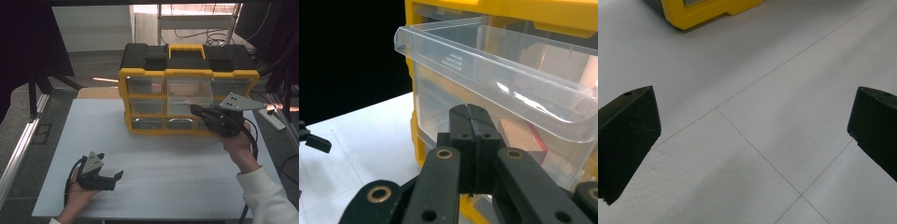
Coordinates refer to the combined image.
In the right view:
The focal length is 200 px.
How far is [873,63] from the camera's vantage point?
210mm

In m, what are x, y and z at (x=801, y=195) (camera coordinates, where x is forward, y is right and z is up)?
(0.132, 0.035, -0.054)

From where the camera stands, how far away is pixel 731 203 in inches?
5.01

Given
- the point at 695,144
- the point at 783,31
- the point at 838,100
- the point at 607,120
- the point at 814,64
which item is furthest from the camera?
the point at 783,31

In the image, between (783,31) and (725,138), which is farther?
(783,31)

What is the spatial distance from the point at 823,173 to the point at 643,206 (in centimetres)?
12.0

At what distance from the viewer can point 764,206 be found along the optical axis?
0.416 ft

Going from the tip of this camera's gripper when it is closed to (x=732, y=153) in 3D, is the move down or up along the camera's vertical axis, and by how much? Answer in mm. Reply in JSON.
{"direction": "down", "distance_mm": 35}

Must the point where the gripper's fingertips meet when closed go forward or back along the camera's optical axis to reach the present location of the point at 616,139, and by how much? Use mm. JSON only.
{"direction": "back", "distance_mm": 46}

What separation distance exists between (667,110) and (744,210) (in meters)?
0.099

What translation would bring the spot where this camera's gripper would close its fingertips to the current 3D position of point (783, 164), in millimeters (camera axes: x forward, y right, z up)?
(36, 24, -42)

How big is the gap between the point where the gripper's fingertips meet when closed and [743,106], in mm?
65

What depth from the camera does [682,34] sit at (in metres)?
0.229

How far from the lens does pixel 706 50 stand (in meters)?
0.214

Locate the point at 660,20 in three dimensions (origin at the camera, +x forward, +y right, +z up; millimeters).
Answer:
(245, -108, 113)

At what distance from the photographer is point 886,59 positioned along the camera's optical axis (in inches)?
8.43

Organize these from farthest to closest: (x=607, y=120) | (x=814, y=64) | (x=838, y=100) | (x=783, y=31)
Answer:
(x=783, y=31)
(x=814, y=64)
(x=838, y=100)
(x=607, y=120)

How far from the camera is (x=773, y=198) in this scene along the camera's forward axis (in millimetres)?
130

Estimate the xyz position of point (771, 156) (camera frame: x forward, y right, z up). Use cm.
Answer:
(14.7, 1.7, -3.2)

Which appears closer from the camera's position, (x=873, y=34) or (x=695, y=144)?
(x=695, y=144)

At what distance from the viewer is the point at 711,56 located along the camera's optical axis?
20.9cm

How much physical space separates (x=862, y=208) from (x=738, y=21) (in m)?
0.223

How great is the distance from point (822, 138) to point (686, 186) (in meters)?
0.105

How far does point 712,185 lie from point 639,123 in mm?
77

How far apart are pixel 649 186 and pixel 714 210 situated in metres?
0.046

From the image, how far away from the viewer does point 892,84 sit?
7.60 inches

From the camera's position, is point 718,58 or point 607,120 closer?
point 607,120
